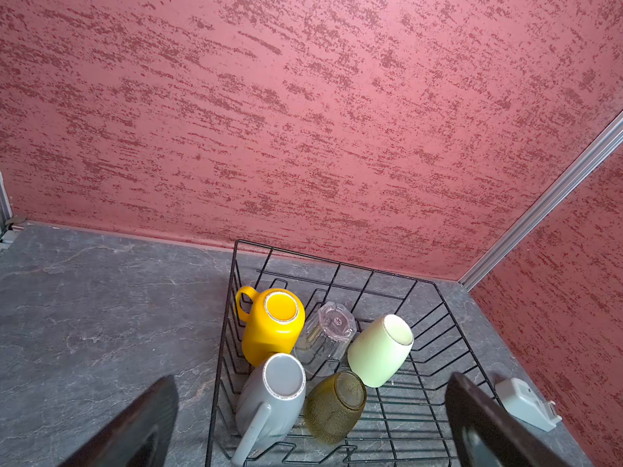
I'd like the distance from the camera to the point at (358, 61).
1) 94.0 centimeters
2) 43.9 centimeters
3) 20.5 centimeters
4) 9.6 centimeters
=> 2) 43.9 centimeters
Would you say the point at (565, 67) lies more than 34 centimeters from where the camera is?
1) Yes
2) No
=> 1) Yes
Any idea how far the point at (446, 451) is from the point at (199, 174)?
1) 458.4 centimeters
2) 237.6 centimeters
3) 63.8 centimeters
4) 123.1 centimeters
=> 3) 63.8 centimeters
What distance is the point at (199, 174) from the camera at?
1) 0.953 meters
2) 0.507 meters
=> 2) 0.507 meters
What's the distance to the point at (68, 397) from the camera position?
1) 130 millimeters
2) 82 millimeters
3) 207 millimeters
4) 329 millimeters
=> 4) 329 millimeters
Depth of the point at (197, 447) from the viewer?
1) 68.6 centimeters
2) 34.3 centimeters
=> 2) 34.3 centimeters
